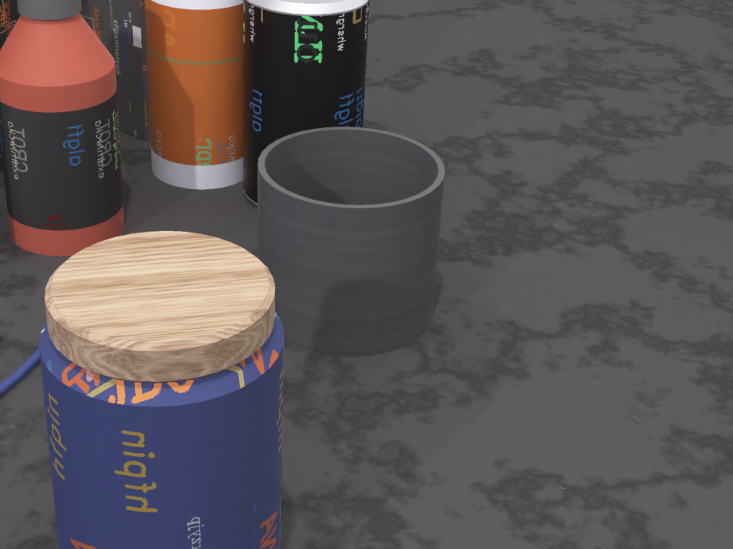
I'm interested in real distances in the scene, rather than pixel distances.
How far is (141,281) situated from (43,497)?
13.3 cm

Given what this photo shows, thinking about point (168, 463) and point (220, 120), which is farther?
point (220, 120)

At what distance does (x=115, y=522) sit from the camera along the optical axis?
16.10 inches

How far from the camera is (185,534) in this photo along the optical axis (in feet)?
1.348

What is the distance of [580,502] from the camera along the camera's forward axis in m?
0.509

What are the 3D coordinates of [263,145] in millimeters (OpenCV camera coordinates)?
(-55, -69, 685)

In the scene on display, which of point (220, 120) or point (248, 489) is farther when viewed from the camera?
point (220, 120)

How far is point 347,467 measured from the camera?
520 millimetres

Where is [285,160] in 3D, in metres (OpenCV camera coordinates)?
(-0.039, -0.055, 0.613)

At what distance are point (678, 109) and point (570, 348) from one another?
12.61 inches

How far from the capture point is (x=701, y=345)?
612 millimetres

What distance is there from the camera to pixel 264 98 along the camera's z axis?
26.42 inches

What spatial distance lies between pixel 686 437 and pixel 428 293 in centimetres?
13.4

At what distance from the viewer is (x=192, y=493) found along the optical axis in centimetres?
40.4

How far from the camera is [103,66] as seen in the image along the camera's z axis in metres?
0.625

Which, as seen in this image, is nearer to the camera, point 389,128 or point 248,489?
point 248,489

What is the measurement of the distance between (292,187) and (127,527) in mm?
252

